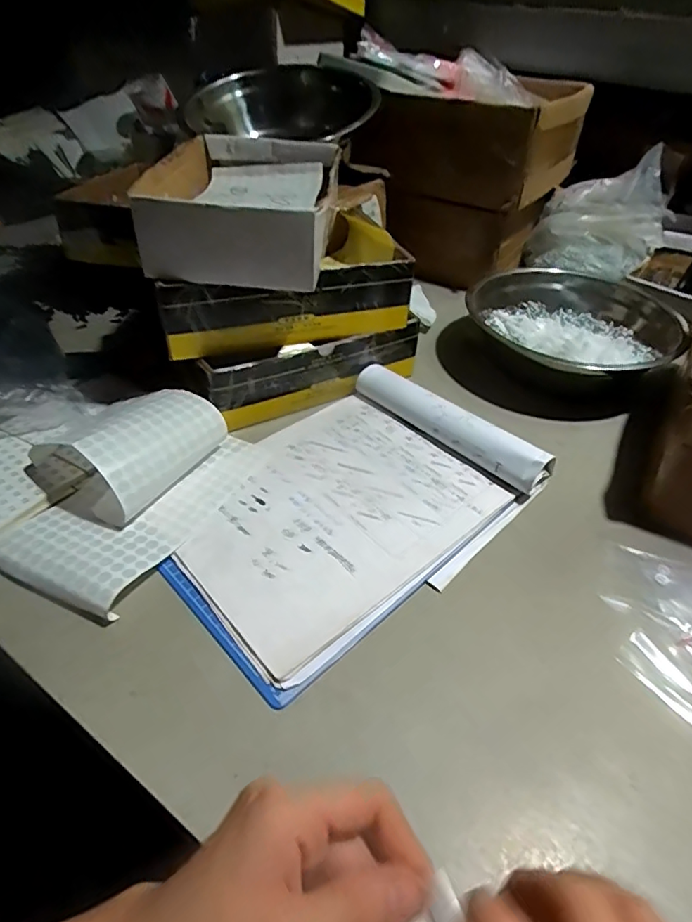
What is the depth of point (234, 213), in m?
0.48
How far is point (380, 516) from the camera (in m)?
0.44
